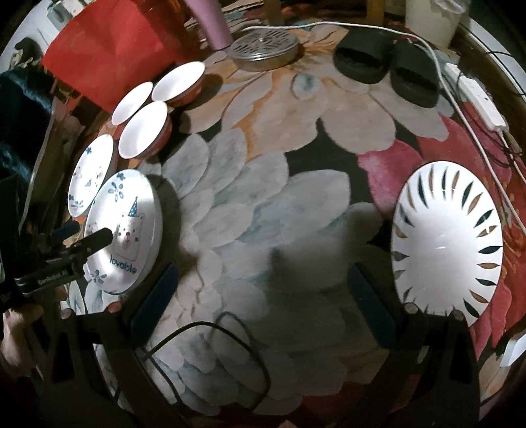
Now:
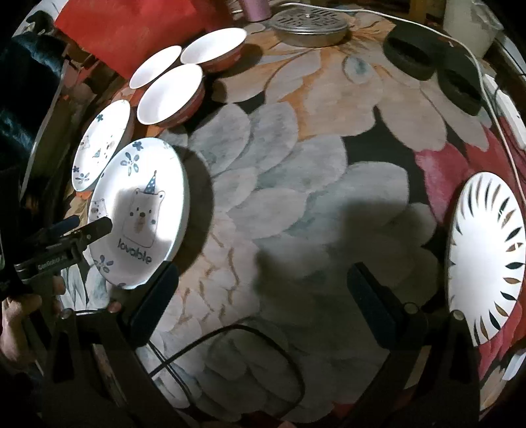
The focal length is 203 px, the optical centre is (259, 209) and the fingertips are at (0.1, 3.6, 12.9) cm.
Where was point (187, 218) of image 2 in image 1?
[160, 235]
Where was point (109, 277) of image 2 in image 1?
[104, 287]
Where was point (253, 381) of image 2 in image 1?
[224, 373]
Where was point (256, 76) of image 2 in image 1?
[216, 106]
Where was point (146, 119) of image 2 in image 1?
[126, 153]
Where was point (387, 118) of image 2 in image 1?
[329, 128]
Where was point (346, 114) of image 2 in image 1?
[290, 131]
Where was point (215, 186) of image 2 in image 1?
[182, 207]
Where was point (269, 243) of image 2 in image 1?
[225, 250]
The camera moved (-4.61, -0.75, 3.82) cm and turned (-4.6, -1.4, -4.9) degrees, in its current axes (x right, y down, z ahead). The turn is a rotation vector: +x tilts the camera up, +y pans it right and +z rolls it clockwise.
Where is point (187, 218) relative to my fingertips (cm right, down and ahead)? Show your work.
Match in image 1: (160, 235)
Lens distortion: too large to triangulate
Depth by eye ~ 18.7 cm
Right of the camera ~ -7.0 cm
Down from the camera ~ 0.8 cm
From the fingertips = (right, down, depth) - fingertips = (-7.0, 0.8, 18.7) - (0.1, 3.6, 12.9) = (-7.1, -2.8, 5.8) cm
Between the fingers? no
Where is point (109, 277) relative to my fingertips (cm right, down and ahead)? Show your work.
Match in image 1: (104, 287)
Lens distortion: too large to triangulate
Depth by eye ~ 18.8 cm
Right of the camera ~ -18.4 cm
Down from the camera ~ 8.3 cm
From the fingertips = (right, down, depth) - fingertips = (-18.4, 8.3, 18.8) - (0.1, 3.6, 12.9) = (-18.5, 4.7, 5.9) cm
Between the fingers? no
